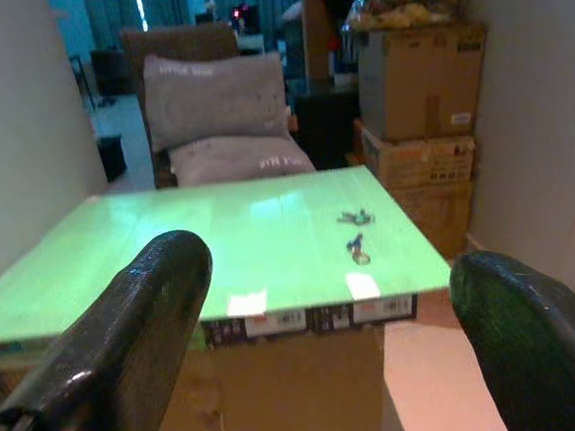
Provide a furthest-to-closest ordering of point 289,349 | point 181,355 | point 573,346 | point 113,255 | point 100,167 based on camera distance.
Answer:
point 100,167 > point 113,255 > point 289,349 > point 181,355 > point 573,346

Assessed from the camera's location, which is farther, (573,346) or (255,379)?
(255,379)

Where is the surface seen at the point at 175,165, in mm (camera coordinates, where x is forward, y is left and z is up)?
(1145, 315, 139)

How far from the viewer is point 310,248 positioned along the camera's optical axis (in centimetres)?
60.2

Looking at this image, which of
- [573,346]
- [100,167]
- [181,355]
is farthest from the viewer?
[100,167]

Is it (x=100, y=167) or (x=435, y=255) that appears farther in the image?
(x=100, y=167)

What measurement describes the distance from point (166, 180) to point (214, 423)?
751 mm

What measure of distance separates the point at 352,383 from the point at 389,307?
14.4cm

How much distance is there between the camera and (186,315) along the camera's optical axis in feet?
0.285

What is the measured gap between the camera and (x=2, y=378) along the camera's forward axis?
531mm

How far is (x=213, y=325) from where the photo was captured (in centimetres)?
49.6

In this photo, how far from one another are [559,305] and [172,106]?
3.751 feet

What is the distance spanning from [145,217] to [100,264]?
0.180 meters

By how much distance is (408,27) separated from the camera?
125.0 centimetres

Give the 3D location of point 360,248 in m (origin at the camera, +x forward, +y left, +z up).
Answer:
(0.585, -0.106, -0.049)

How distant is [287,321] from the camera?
503 mm

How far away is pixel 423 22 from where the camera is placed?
4.028 ft

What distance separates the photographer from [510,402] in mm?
79

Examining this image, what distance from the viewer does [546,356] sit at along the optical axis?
0.220 feet

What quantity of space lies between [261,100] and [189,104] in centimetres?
20.5

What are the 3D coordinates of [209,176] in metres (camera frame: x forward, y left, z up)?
(1.094, 0.208, 0.103)

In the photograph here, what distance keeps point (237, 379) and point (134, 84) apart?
913 mm

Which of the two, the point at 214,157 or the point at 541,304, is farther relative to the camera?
the point at 214,157
